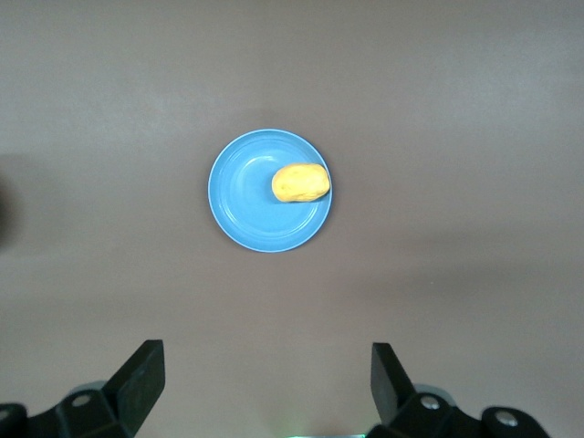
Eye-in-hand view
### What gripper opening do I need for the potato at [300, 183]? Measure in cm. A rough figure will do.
6 cm, roughly.

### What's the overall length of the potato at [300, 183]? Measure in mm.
90 mm end to end.

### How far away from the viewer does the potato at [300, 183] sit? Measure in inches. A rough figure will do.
I'd estimate 21 in.

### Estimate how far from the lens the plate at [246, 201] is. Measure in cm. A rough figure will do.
I'd say 59 cm.

